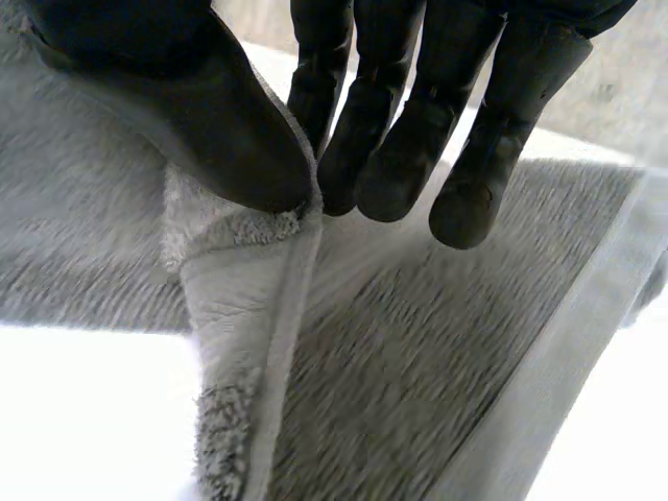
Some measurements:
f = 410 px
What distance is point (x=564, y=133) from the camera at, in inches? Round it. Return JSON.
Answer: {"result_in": 24}
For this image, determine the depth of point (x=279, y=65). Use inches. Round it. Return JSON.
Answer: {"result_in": 29}
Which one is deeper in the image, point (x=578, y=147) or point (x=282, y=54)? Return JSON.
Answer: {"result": "point (x=282, y=54)"}
